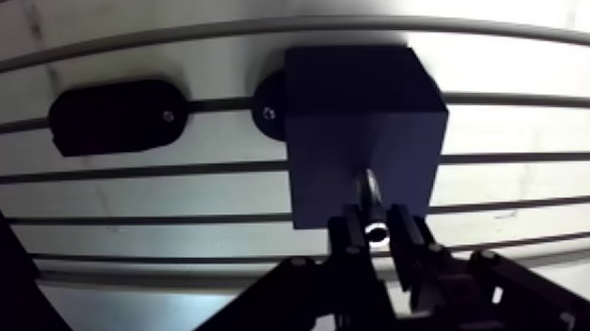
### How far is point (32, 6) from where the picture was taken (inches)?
8.2 in

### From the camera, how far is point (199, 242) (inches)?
13.2 in

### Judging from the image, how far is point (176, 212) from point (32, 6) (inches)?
7.4 in

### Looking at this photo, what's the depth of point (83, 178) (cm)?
29.5 cm

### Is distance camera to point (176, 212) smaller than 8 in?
no

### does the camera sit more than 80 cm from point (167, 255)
no

